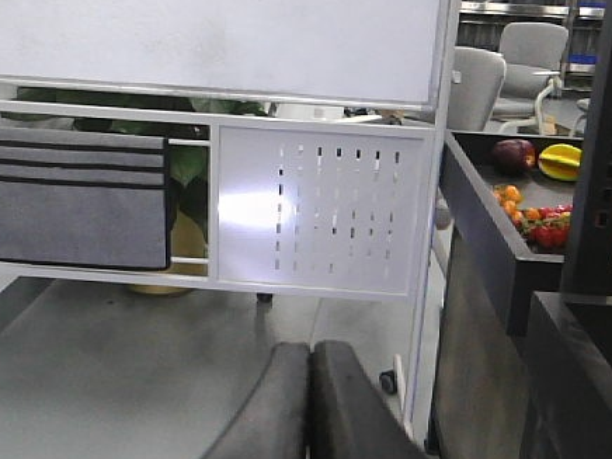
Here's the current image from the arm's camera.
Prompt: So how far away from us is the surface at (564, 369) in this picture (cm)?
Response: The depth is 63.4 centimetres.

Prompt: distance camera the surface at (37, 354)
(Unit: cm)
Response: Depth: 195.6 centimetres.

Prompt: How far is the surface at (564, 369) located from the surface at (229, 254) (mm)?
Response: Around 953 millimetres, point to point.

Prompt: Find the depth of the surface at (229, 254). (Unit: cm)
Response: About 149.5 centimetres from the camera.

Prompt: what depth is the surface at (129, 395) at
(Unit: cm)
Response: About 179.1 centimetres.

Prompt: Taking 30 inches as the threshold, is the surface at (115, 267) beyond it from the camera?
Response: yes

